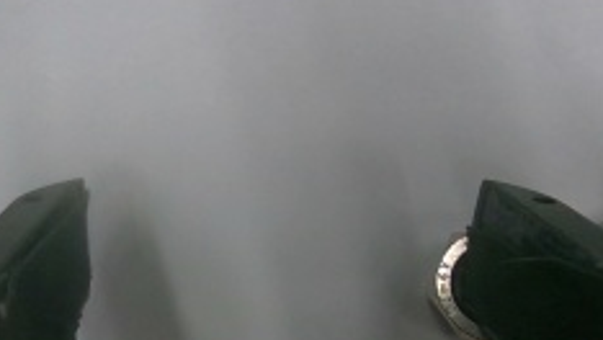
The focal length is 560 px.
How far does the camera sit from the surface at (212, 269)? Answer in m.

0.113 m.

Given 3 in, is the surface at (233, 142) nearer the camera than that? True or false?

False.

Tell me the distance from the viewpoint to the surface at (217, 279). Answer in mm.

112 mm.

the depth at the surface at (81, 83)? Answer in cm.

11.6 cm.

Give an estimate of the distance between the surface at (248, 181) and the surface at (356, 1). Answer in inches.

1.9 in.

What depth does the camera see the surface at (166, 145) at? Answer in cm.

11.6 cm.

